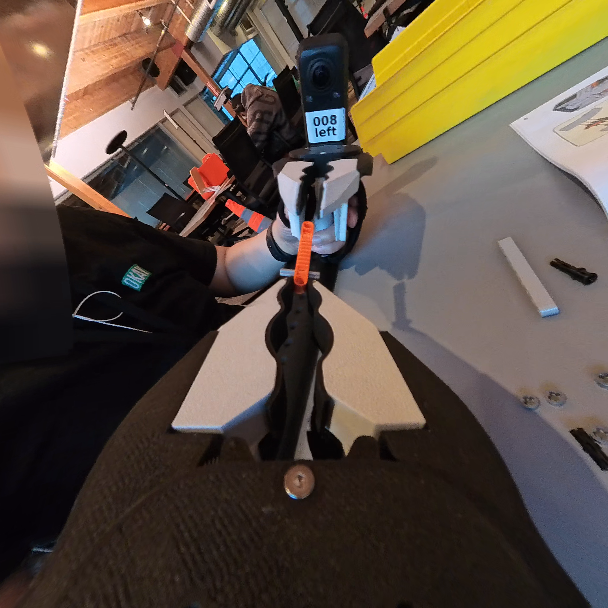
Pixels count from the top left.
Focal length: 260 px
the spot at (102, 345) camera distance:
27 cm
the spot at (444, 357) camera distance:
18 cm
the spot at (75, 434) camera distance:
24 cm
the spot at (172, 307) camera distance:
34 cm
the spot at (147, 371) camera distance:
28 cm
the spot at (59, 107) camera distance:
317 cm
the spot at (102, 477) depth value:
5 cm
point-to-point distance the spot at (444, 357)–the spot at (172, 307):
32 cm
